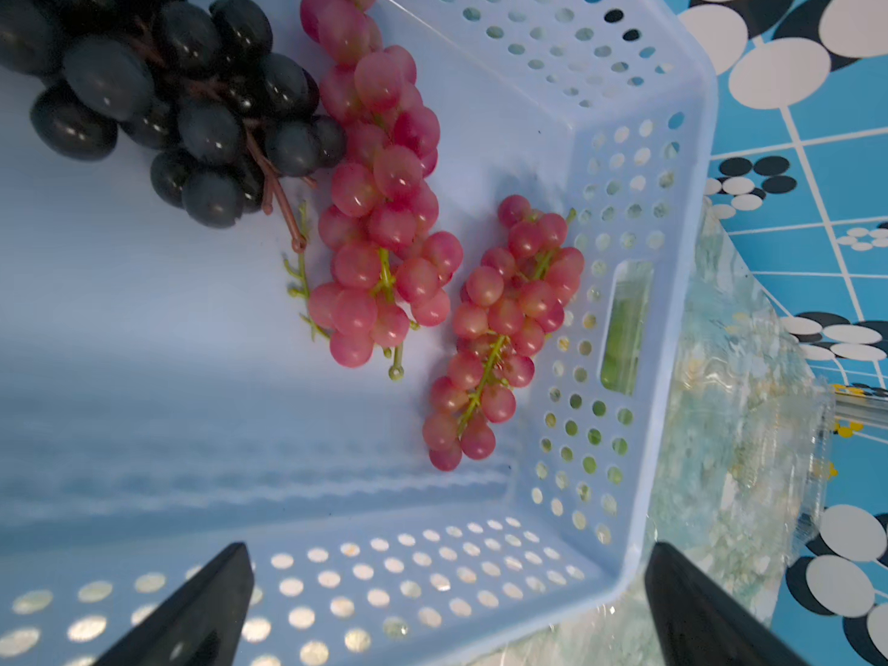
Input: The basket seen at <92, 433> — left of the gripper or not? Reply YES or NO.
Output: YES
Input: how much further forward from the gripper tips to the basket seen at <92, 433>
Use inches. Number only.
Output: 2.1
